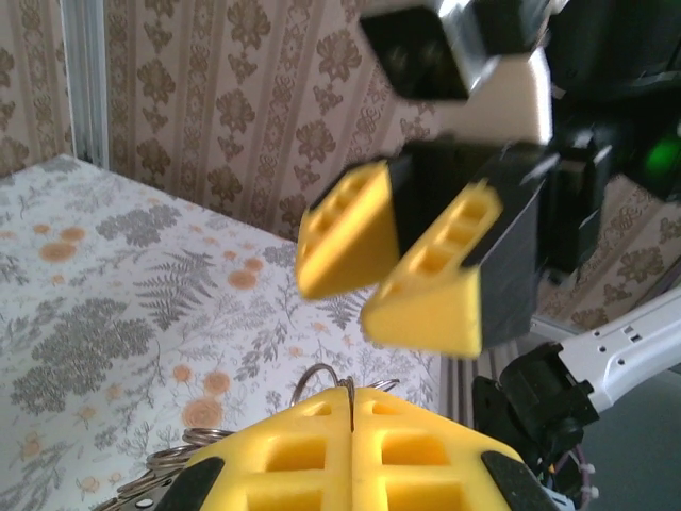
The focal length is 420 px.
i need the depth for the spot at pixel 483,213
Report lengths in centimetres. 13.8
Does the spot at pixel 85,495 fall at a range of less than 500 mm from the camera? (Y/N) Y.
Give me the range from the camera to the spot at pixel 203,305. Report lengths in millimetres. 539
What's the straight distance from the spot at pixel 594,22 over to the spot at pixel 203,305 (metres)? 0.493
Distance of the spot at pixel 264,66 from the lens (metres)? 0.628
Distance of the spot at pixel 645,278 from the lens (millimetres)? 671
